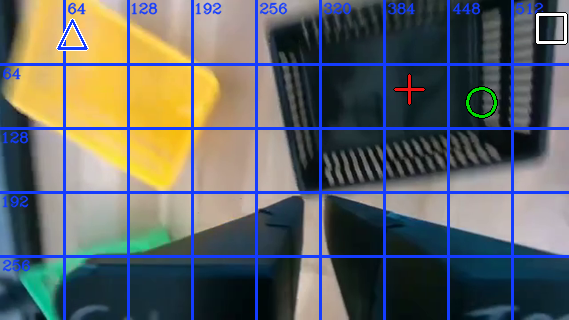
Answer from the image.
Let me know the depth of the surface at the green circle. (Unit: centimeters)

Around 23.3 centimeters.

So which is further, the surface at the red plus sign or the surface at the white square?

I think the surface at the red plus sign.

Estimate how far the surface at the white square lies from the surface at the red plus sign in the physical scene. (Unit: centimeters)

9.1 centimeters

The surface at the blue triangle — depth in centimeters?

Maybe 26.4 centimeters.

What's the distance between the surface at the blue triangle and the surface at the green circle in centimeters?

Roughly 36.6 centimeters.

